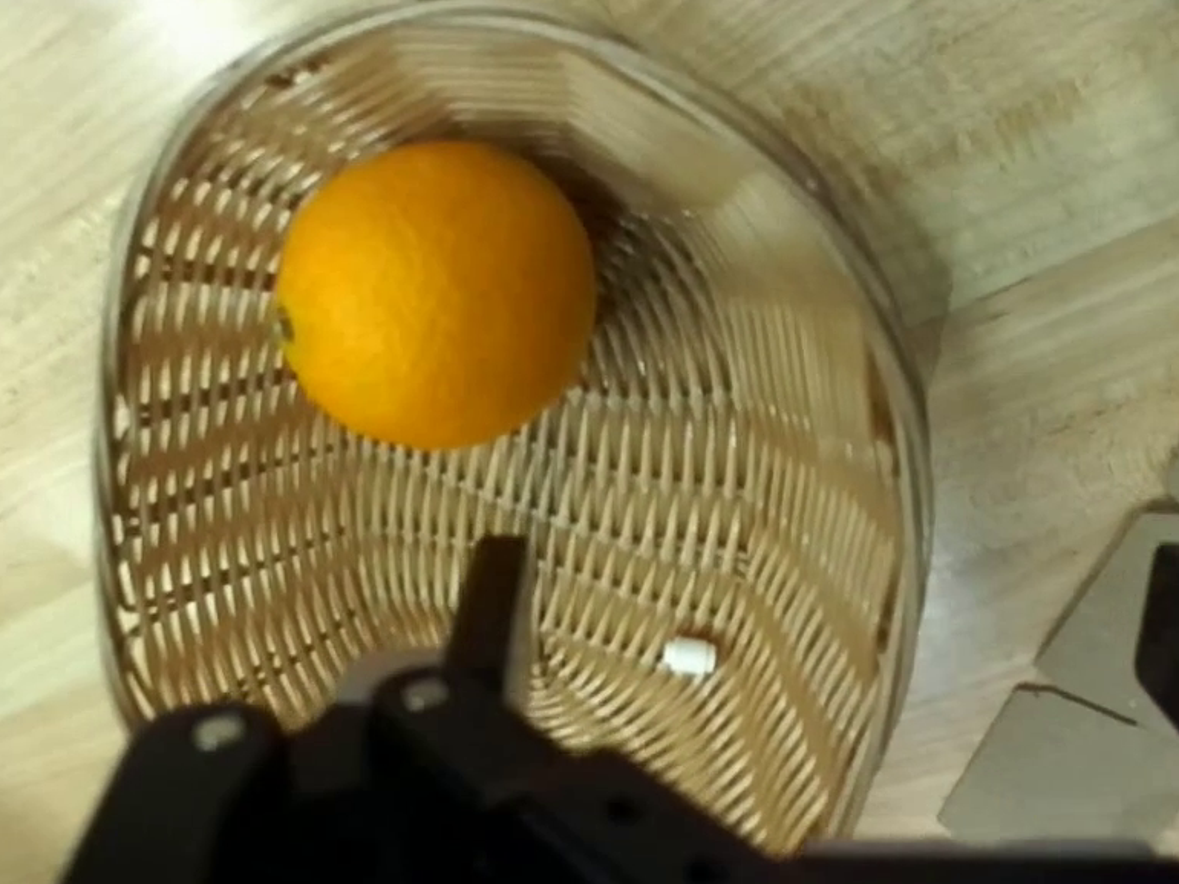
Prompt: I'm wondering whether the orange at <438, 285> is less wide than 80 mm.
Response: yes

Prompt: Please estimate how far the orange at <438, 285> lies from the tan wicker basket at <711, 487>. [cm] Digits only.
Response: 8.9

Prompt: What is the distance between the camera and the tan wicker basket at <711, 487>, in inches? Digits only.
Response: 9.8

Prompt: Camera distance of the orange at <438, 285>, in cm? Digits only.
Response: 18.3

